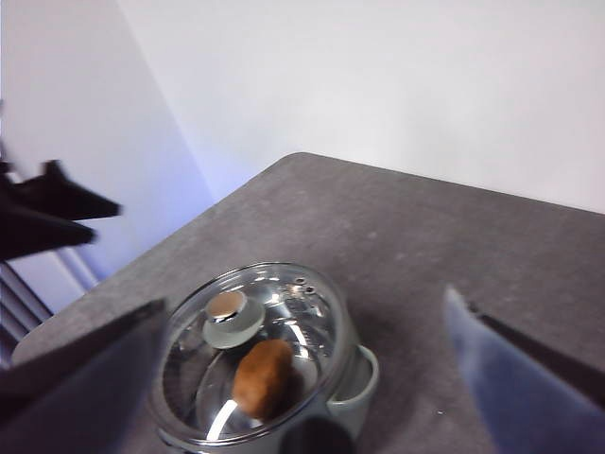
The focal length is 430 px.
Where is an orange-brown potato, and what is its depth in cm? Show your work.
Pixel: (263, 371)
Edges: (252, 417), (270, 340)
Apparent size = sqrt((270 - 252)**2 + (417 - 340)**2) = 79 px
Actual size ~ 8.6 cm
Depth = focal length * actual size / apparent size = 430 * 8.6 / 79 = 46.8 cm
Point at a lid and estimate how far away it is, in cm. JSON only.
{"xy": [198, 383], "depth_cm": 52.6}
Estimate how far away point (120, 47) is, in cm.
130.2
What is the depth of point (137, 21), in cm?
131.3
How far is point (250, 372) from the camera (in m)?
0.478
